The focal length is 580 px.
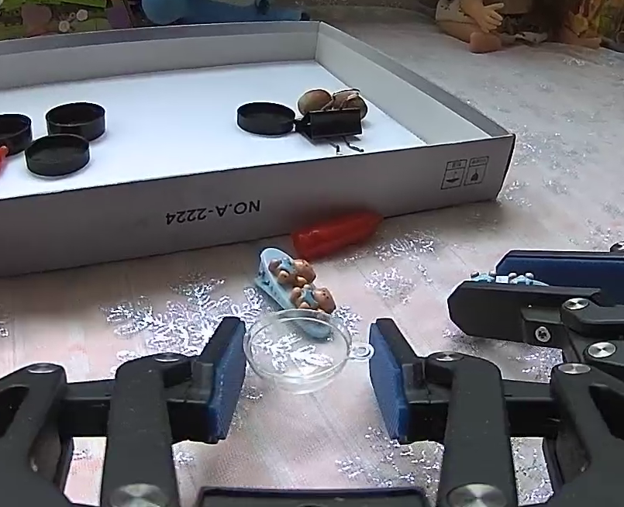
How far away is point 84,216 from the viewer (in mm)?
195

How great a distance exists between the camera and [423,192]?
260mm

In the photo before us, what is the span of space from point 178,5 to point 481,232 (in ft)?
1.12

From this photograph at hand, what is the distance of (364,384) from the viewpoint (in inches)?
6.96

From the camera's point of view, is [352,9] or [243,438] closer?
[243,438]

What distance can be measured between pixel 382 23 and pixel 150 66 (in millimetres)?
311

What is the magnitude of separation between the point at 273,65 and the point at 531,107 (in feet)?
0.67

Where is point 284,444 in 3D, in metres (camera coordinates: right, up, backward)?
(-0.007, -0.053, -0.155)

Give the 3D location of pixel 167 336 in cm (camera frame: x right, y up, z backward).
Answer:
(-4.7, -2.8, -18.7)

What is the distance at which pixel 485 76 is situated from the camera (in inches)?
18.74

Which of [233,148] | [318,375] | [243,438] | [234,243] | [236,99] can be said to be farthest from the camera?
[236,99]

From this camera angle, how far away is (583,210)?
287mm

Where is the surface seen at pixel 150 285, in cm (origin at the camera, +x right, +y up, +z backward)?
(-5.9, -1.2, -20.5)

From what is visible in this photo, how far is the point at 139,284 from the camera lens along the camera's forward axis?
0.21 meters

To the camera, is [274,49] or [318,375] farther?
[274,49]

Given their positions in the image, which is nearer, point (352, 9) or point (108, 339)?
point (108, 339)

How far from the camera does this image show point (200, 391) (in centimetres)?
10.4

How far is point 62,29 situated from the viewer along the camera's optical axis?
435 millimetres

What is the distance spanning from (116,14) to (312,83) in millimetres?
197

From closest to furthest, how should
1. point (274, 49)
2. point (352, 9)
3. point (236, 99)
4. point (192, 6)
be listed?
point (236, 99), point (274, 49), point (192, 6), point (352, 9)

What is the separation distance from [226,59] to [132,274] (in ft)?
0.84

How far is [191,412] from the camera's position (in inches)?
4.02

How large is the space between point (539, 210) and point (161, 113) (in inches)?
8.76
